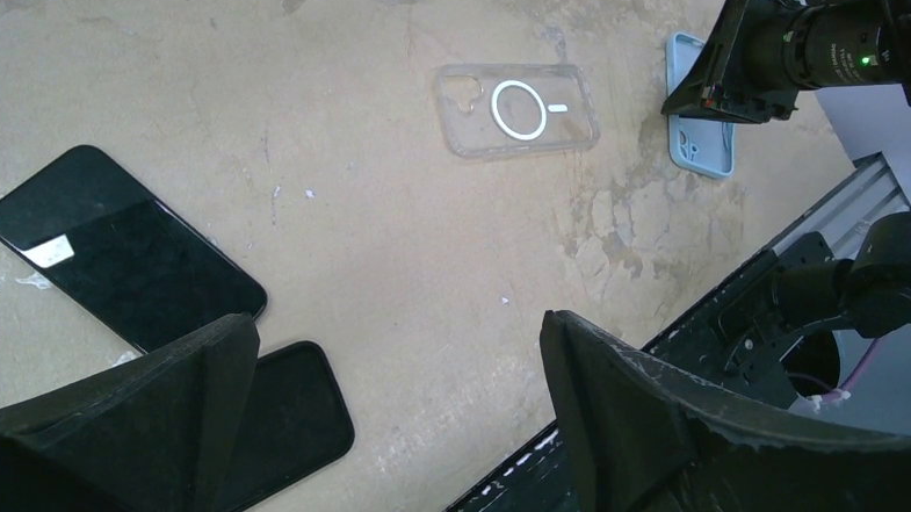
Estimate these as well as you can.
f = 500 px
Q: Is the gripper going to be short of the phone at (85, 224) even after moving 0.06 m in the direction it points? Write 1 for yes and 0 for no.
A: 1
